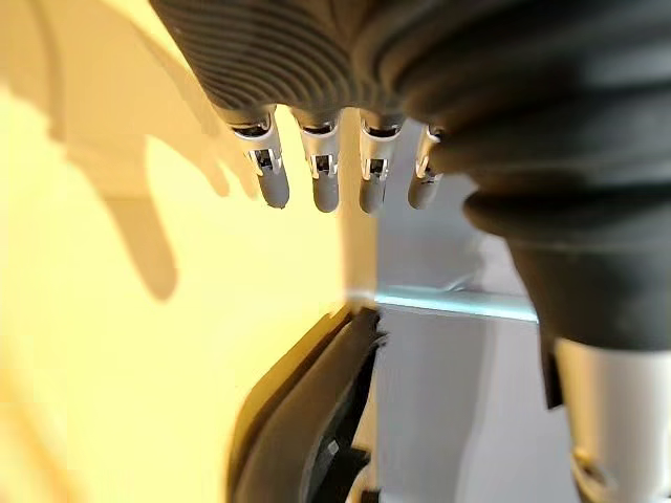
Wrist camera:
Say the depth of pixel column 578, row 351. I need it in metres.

Pixel column 578, row 351 sits about 0.059 m away.

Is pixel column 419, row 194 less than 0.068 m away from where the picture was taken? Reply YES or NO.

NO

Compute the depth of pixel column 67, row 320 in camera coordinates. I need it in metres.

I'd say 0.115 m.

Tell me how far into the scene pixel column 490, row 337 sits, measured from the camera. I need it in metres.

0.837 m from the camera.

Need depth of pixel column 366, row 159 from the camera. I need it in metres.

It's roughly 0.145 m from the lens.

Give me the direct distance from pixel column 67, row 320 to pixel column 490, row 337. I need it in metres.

Looks like 0.885 m.

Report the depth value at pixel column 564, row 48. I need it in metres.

Roughly 0.041 m from the viewpoint.

